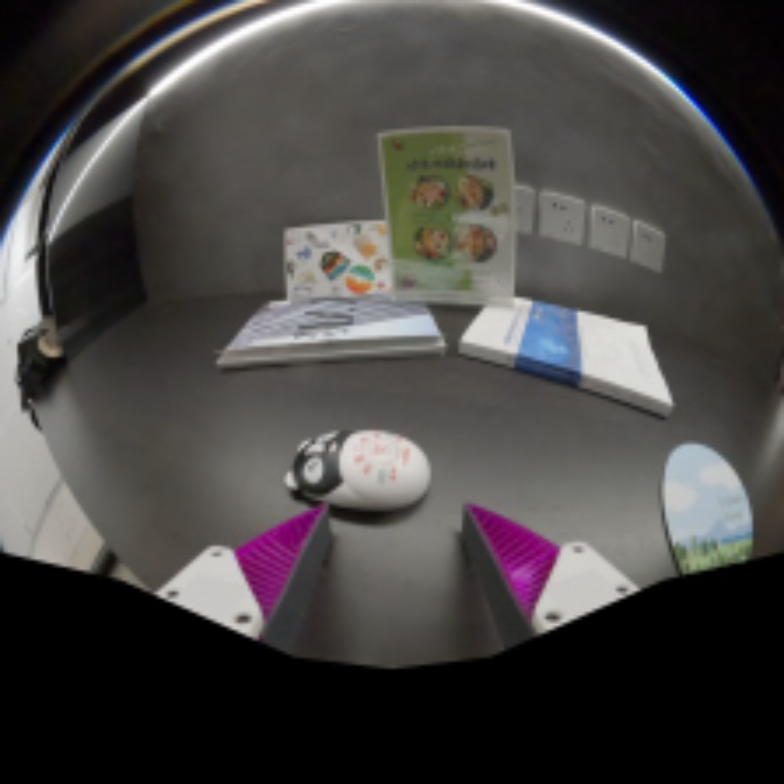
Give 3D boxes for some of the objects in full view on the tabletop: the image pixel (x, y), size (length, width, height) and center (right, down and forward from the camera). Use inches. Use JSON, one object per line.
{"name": "white computer mouse", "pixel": [372, 470], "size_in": [4.0, 1.9, 1.4], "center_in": [-1.0, 2.3, 8.3]}

